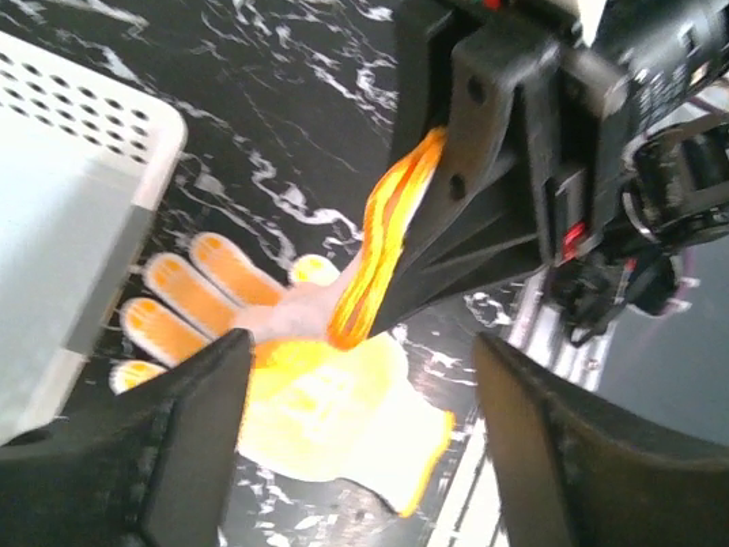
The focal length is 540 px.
### Along the viewing direction, how far away is the spot at (612, 112)? Roughly is fine. Tell me briefly.
Around 143mm.

### Is the spot at (70, 358) in front of the spot at (429, 343), as seen from the camera? Write 1 for yes and 0 for no.
1

### Is it the spot at (0, 138) or the spot at (634, 34) that's closer to the camera? Tell me briefly.
The spot at (634, 34) is in front.

### What is the distance between the camera and the spot at (677, 192)? Roughly is fine. Tell me briefly.
Its depth is about 382mm.

### Tell me the distance from the viewpoint to the spot at (51, 6). Roughly is fine. Tell me briefly.
380mm from the camera.

